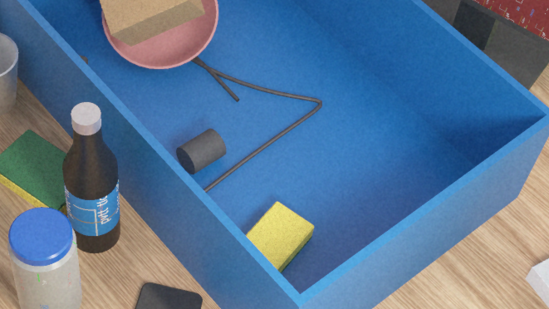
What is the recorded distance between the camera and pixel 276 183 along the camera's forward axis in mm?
1308

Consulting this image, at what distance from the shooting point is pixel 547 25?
135.3 cm

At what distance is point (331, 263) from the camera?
124.8 centimetres

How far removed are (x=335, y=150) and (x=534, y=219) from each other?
266mm

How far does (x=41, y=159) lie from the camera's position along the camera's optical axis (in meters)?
1.26

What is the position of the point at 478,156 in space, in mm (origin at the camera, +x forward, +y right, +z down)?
(1338, 262, 3)

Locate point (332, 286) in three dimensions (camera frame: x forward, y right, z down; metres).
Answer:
(1.050, 0.059, 0.133)

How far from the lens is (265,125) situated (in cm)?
136.0

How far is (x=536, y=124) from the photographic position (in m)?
1.19

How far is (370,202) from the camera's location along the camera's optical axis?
4.282 ft

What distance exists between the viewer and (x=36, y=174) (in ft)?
4.11
